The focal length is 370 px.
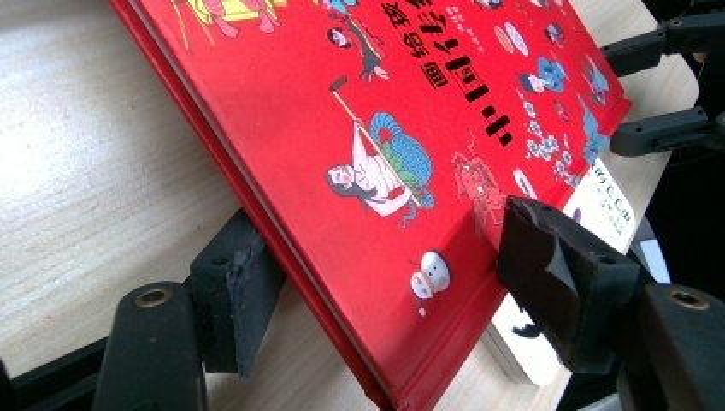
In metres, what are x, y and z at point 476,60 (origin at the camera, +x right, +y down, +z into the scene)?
(0.044, -0.056, 0.143)

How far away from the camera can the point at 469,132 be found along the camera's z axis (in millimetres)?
118

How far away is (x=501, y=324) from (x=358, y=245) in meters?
0.080

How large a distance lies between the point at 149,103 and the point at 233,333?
80mm

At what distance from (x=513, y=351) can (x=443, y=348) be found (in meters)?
0.063

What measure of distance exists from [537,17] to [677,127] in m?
0.093

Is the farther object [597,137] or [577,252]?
[597,137]

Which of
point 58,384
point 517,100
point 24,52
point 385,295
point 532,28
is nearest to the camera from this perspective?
point 58,384

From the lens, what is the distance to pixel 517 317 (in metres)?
0.137

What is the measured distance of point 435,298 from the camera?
86 millimetres

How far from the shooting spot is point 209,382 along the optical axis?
9.4 centimetres

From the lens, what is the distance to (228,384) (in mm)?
97

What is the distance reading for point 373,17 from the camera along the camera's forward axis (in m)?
0.107

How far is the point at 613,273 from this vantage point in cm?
6.4

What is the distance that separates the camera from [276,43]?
85 mm

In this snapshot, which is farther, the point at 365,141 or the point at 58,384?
the point at 365,141

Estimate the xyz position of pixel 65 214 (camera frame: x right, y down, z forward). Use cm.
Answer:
(-7.4, 0.2, 9.2)

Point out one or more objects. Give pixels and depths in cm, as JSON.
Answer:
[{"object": "cover", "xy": [359, 129], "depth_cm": 9.0}]
